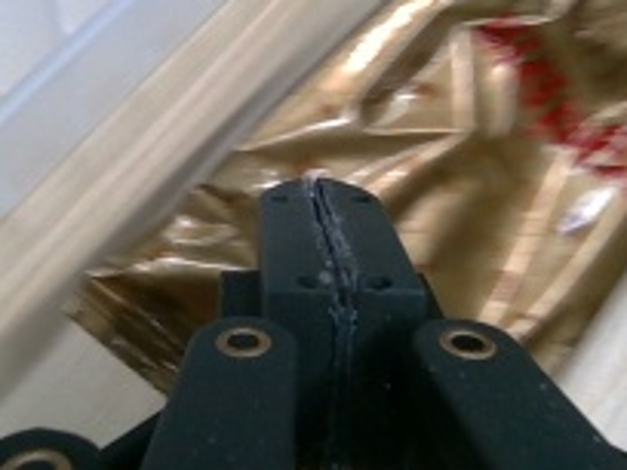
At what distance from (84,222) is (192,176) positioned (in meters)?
0.030

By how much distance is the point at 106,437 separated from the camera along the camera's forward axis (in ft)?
0.477

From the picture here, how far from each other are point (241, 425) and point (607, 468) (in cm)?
3.0

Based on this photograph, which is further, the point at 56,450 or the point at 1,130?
the point at 1,130

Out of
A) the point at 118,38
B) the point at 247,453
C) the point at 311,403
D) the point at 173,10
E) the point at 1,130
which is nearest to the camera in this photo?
the point at 247,453

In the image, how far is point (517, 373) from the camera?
0.068 m

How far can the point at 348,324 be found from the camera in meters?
0.077

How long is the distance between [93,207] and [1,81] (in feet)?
0.150

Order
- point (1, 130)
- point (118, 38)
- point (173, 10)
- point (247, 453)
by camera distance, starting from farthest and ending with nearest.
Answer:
point (173, 10), point (118, 38), point (1, 130), point (247, 453)

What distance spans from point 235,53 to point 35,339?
9.8 centimetres

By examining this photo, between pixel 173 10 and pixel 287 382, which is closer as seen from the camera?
pixel 287 382

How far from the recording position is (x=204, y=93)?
0.608 ft

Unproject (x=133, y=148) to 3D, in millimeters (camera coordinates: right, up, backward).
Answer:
(-48, 23, -174)

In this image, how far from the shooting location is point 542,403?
63 mm

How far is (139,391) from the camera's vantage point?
0.495 ft

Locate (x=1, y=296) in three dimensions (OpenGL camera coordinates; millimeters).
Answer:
(-73, -14, -152)

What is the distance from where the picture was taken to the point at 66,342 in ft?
0.495

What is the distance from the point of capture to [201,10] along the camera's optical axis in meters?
0.189

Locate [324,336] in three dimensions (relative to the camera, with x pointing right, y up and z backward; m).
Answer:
(0.001, -0.011, -0.077)

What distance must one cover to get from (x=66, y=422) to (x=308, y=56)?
12.1cm

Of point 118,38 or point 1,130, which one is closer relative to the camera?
point 1,130

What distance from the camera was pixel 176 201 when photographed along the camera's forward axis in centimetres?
17.1

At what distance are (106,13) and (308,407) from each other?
8.8cm
